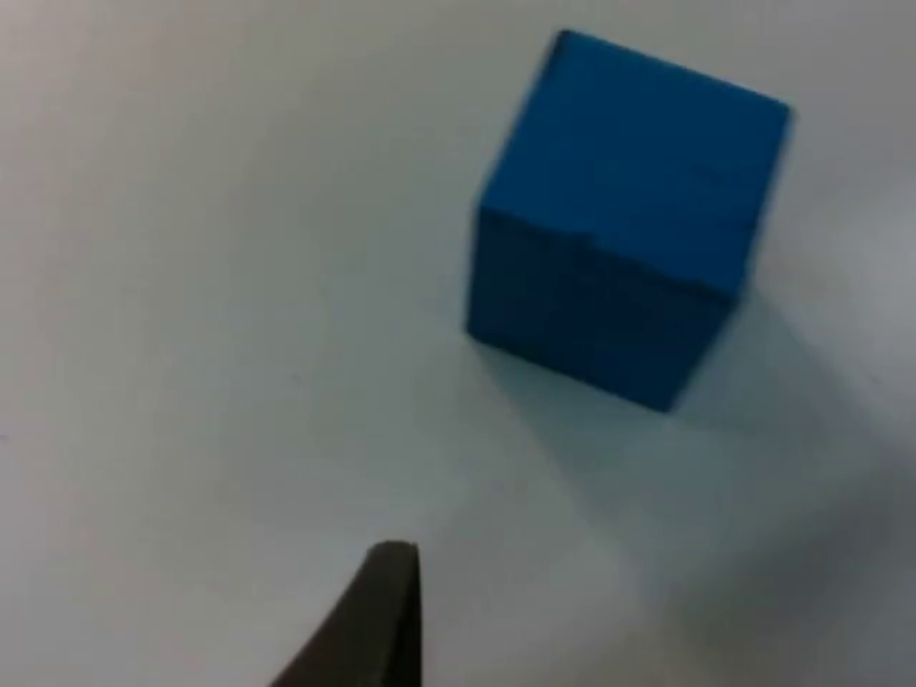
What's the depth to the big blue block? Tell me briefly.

0.154 metres.

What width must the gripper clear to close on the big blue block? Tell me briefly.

Probably around 0.047 metres.

